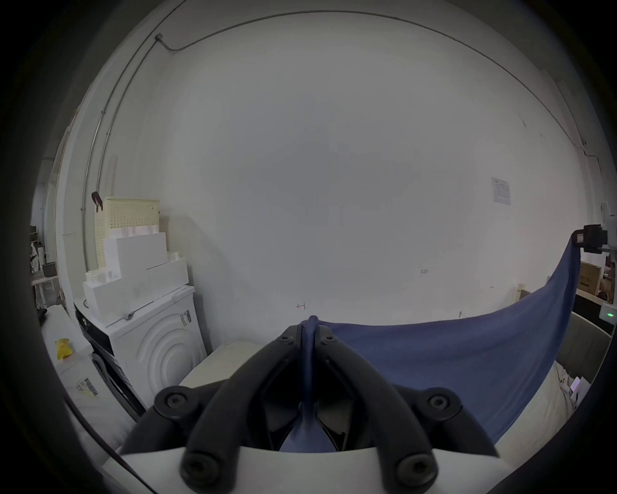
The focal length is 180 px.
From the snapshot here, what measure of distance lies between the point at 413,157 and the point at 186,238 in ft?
4.474

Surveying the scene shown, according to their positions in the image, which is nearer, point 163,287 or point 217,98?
point 163,287

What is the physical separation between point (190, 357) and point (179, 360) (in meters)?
0.092

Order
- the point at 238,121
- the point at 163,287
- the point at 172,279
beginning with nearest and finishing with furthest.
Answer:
1. the point at 163,287
2. the point at 172,279
3. the point at 238,121

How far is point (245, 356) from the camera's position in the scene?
2.622 ft

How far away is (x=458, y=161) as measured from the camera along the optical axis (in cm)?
73.7

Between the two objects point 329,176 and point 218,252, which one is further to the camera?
point 218,252

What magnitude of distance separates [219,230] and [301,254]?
473 mm

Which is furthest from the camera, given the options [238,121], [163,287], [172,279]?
[238,121]

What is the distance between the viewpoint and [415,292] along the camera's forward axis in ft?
2.790

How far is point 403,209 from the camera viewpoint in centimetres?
81.0

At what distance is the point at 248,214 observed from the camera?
2.928 feet

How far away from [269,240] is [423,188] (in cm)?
83.4

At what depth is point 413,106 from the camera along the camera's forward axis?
722mm

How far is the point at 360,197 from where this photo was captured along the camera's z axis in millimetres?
826

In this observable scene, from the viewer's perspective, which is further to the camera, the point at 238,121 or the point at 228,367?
the point at 238,121

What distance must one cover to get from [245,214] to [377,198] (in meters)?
0.665

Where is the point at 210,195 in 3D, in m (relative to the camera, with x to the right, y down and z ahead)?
(-0.557, -0.296, 0.904)

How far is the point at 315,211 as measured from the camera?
855 mm

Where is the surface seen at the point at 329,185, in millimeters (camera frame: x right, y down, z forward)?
(96, -298, 832)

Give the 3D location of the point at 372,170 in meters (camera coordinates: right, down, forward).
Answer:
(0.310, -0.372, 0.802)

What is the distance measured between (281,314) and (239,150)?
3.008 feet

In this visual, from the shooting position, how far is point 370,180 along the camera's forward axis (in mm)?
810
